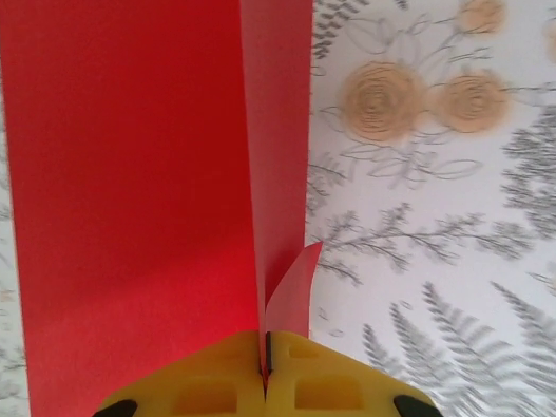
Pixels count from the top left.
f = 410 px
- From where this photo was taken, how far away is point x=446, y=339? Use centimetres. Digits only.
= 20.4
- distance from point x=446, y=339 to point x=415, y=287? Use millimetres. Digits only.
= 29
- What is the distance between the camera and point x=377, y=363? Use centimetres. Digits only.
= 21.5
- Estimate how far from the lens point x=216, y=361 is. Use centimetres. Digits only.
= 7.6
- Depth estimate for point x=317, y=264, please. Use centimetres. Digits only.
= 22.1
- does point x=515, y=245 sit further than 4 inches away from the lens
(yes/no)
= yes
